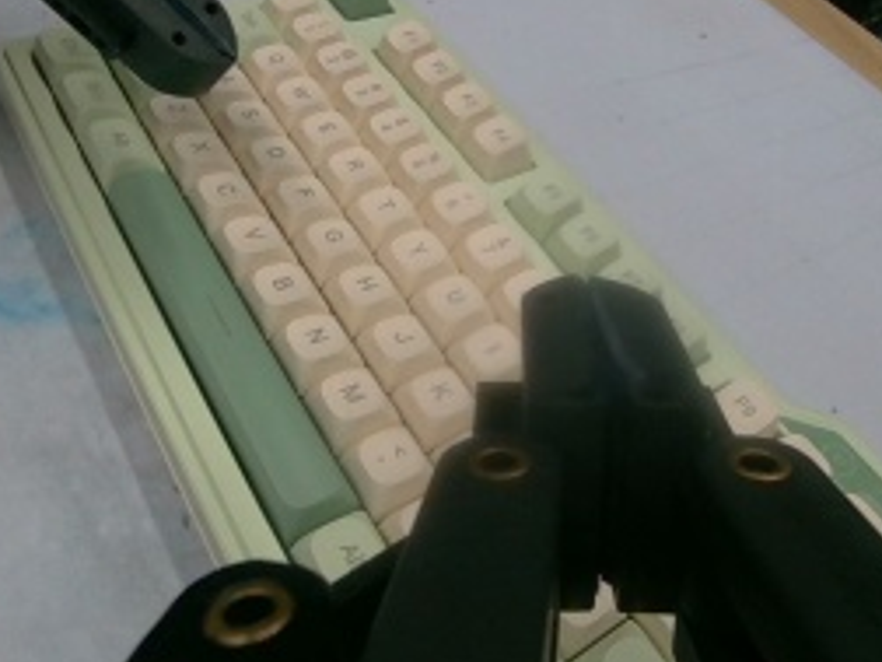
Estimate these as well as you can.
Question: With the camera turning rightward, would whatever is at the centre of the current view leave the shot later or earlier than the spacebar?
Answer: later

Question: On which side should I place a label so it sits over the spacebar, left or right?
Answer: left

